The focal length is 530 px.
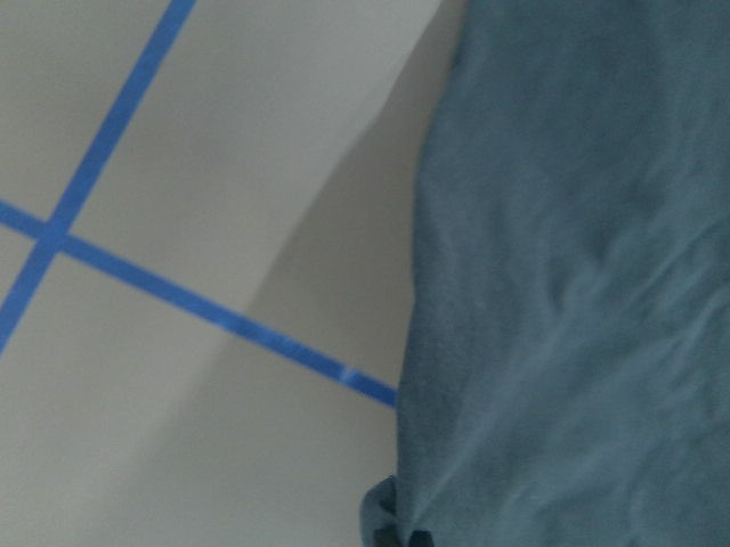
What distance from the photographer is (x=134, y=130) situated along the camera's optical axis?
25.4 centimetres

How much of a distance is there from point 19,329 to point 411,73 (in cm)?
22.9

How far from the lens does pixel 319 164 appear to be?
0.274m

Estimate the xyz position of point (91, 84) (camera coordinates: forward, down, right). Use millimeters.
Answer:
(249, -90, -129)

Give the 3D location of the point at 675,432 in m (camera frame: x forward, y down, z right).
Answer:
(0.301, 0.089, 0.177)

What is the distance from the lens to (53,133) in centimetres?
24.7

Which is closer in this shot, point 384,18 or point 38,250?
point 38,250

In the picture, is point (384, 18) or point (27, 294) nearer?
point (27, 294)

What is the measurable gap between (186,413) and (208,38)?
0.186 metres

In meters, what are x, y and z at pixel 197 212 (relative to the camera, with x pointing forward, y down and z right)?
(0.263, -0.032, -0.083)

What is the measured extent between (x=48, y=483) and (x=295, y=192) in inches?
7.40

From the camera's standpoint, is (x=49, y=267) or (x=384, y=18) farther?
(x=384, y=18)

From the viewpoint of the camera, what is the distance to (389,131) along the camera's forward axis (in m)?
0.276

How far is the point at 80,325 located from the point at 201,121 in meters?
0.115

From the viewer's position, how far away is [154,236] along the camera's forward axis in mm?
260

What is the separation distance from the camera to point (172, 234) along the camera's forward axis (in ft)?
0.858

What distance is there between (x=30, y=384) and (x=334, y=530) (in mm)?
172

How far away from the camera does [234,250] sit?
26.9cm

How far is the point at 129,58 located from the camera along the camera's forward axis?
25.1 cm

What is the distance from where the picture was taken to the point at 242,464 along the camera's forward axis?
278 mm

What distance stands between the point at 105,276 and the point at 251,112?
0.107 m
